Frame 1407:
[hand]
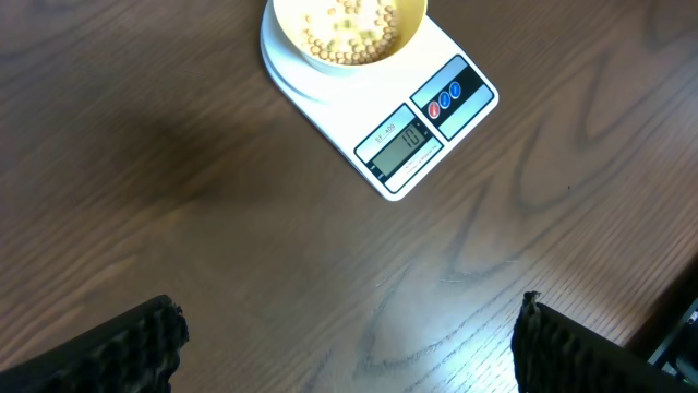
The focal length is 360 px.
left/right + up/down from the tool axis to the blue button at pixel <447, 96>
right: 9.1 centimeters / up: 1.0 centimeters
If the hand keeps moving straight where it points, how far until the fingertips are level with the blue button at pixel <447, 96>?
approx. 27.2 centimeters
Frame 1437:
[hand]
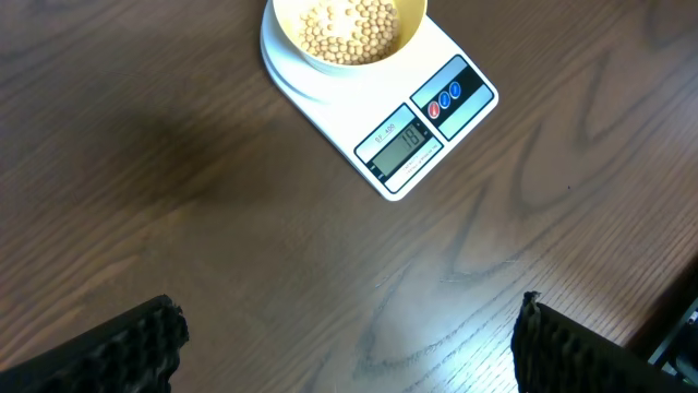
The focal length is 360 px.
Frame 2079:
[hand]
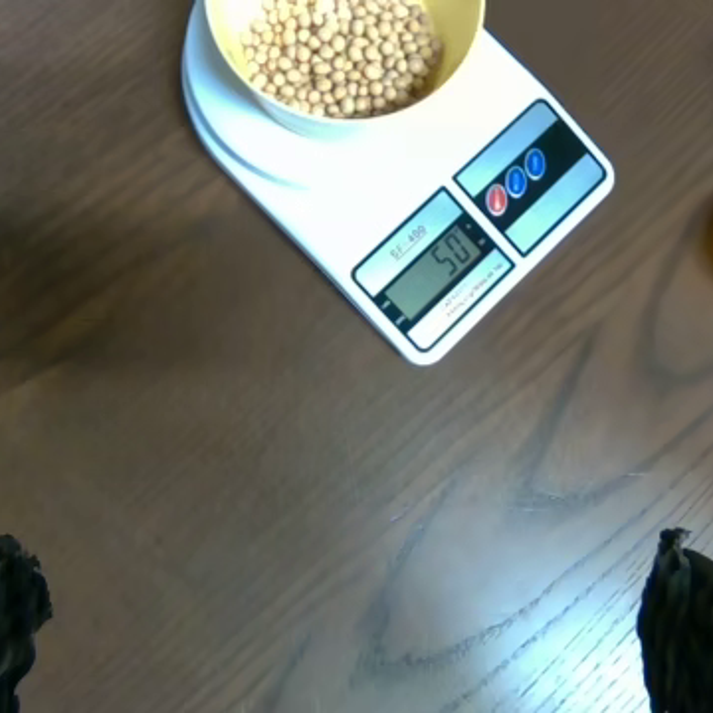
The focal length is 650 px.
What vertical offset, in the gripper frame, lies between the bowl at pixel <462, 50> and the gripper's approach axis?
up: 6.9 centimeters
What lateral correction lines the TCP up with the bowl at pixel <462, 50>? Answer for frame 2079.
right: 5.0 centimeters
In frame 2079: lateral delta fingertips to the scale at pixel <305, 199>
left: 2.1 centimeters
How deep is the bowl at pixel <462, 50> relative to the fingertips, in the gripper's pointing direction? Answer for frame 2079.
approx. 23.8 centimeters
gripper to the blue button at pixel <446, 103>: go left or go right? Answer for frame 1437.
right
